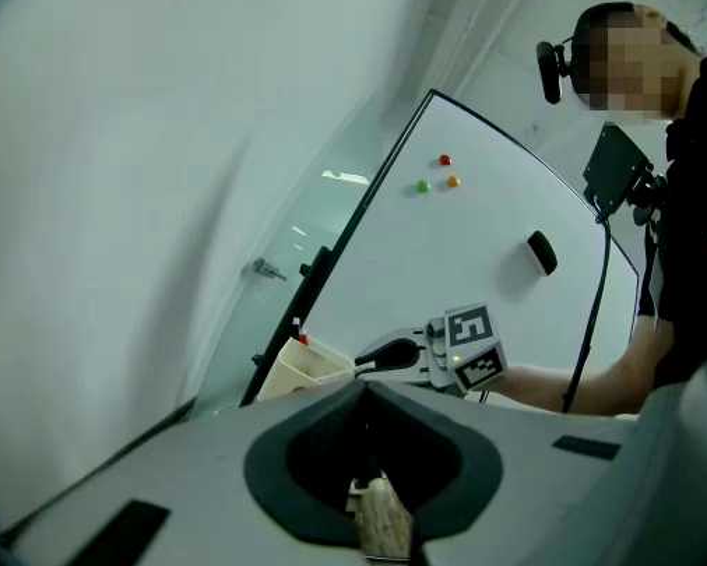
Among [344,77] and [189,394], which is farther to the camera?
[189,394]

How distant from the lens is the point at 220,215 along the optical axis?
0.636 meters

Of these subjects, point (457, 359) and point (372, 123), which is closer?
point (457, 359)

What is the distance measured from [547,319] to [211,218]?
3.341 feet

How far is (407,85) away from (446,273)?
265.8 centimetres

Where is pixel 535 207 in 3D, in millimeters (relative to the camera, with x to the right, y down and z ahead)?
(487, -199, 433)

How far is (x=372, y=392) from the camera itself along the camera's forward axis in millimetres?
99

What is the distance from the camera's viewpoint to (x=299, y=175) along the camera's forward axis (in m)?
1.028

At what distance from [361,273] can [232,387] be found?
134.0 centimetres

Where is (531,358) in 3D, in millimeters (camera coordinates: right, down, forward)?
(432, 191, 406)

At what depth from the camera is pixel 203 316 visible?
0.824 meters

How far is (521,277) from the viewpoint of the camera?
417 millimetres

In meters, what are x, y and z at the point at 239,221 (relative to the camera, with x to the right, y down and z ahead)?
(-0.453, -0.240, 0.765)

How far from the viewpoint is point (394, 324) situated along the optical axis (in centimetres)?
40.0

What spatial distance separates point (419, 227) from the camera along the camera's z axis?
41.5 cm

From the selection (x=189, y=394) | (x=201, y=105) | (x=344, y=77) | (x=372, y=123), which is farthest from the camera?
(x=372, y=123)

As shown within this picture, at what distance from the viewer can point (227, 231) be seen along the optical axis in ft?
2.365

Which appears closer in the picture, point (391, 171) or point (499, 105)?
point (391, 171)

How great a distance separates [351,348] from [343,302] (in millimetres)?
89

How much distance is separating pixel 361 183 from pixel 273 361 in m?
1.473

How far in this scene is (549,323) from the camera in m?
0.414

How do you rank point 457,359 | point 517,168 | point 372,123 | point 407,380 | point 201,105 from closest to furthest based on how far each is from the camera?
point 457,359 < point 407,380 < point 201,105 < point 517,168 < point 372,123

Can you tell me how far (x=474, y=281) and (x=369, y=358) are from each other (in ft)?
0.937
